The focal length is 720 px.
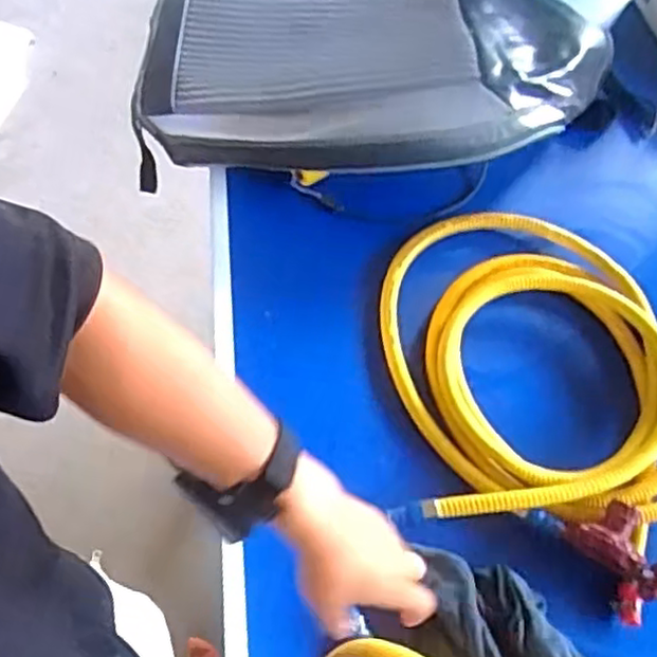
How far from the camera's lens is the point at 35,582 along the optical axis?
0.41m

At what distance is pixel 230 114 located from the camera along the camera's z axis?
932 millimetres

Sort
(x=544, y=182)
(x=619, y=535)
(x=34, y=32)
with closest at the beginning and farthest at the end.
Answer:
(x=619, y=535)
(x=544, y=182)
(x=34, y=32)

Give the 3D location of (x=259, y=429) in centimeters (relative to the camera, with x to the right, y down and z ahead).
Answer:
(-4.8, 6.7, 46.7)

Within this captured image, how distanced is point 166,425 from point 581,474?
0.48 meters

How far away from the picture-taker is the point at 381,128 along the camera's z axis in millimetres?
887

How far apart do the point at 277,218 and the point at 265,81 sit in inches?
8.36

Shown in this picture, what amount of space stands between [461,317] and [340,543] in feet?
1.34

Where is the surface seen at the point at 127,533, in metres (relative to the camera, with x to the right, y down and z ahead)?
(-0.401, 0.405, 1.366)

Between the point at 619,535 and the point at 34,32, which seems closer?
the point at 619,535

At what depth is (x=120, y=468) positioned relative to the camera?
137.0 centimetres

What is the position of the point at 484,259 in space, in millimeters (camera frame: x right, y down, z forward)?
(187, -84, 915)

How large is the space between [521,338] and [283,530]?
0.46 metres

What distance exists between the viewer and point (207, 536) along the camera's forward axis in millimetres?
1358

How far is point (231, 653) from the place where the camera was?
0.65 meters

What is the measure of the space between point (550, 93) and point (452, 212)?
0.20 meters

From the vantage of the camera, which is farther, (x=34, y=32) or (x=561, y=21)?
(x=34, y=32)

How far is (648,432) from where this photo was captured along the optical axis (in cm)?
79.3

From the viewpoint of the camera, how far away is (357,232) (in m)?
0.90

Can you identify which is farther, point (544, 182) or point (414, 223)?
point (544, 182)

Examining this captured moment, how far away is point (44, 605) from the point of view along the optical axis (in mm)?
413

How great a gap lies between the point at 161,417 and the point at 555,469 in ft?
1.54

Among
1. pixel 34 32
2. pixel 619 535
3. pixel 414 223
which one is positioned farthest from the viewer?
pixel 34 32
